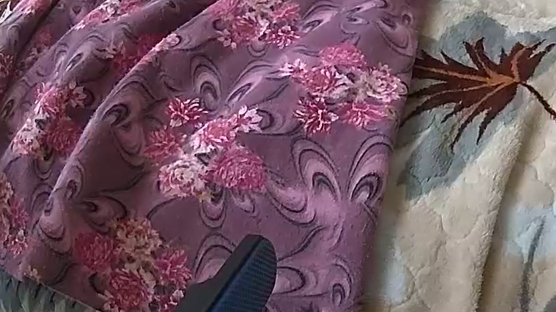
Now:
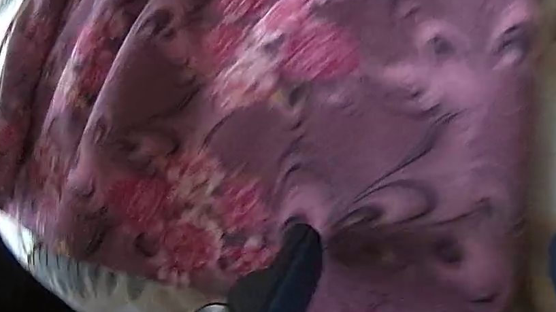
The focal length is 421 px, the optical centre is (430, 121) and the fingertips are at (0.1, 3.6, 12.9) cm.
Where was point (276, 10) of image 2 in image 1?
[210, 127]
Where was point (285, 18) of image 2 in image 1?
[217, 137]
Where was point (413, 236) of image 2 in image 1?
[289, 302]
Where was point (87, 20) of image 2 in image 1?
[49, 79]
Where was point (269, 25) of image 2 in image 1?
[204, 139]
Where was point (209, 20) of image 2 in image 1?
[158, 119]
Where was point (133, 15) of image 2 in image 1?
[93, 93]
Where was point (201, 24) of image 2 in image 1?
[151, 122]
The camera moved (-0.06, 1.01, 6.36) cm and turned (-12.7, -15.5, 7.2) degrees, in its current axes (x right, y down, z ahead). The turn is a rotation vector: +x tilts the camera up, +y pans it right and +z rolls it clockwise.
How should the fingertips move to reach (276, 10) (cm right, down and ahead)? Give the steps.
In image 1: (210, 127)
Lens distortion: too large to triangulate
Depth by eye ≈ 14.0 cm
Right of the camera ≈ -5.5 cm
Down from the camera ≈ -4.0 cm
Offset = (right, down, depth) - fingertips = (-5.5, -4.0, 14.0) - (0.1, 3.6, 12.9) = (-5.6, -7.6, 1.1) cm
Is that point where the fingertips would close? no
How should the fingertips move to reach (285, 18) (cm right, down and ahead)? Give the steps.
In image 1: (217, 137)
Lens distortion: too large to triangulate
Depth by eye ≈ 13.5 cm
Right of the camera ≈ -5.0 cm
Down from the camera ≈ -3.5 cm
Offset = (right, down, depth) - fingertips = (-5.0, -3.5, 13.5) - (0.1, 3.6, 12.9) = (-5.1, -7.1, 0.6) cm
Is that point where the fingertips would close? no
